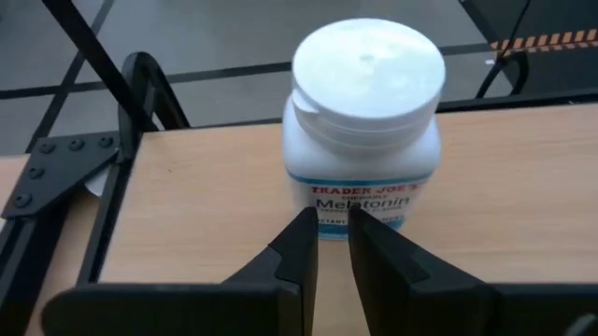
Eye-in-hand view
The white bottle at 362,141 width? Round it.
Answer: 5 centimeters
